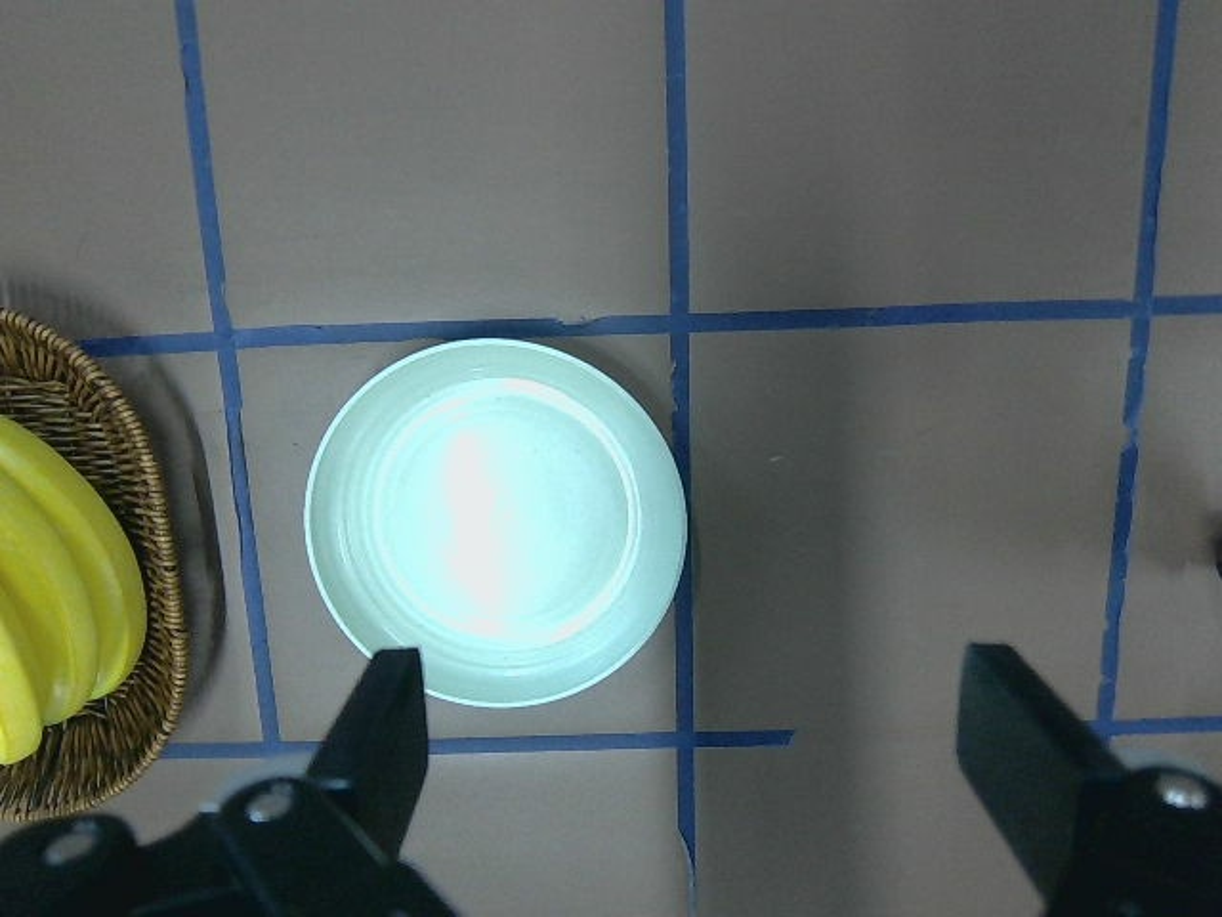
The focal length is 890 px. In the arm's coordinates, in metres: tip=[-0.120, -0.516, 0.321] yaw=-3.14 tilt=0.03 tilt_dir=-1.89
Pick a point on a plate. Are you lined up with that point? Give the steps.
Plate: at (499, 511)
Where the gripper would land: (656, 427)
Gap right in the picture ≈ -0.085 m
Gap up in the picture ≈ -0.046 m
Picture right, in the arm's axes = (cos(yaw), sin(yaw)) = (cos(-3.14), sin(-3.14)) = (-1.000, -0.002)
Picture up, in the arm's axes = (-sin(yaw), cos(yaw)) = (0.002, -1.000)
Move = gap right × picture right + gap up × picture up = -0.085 × (-1.000, -0.002) + (-0.046) × (0.002, -1.000) = (0.085, 0.046) m
Target = tip + move = (-0.120, -0.516) + (0.085, 0.046) = (-0.035, -0.470) m
Length of the move = √(0.085² + 0.046²) = 0.097 m
Lined up (within 0.02 m)? 0.097 ≥ 0.02, so no
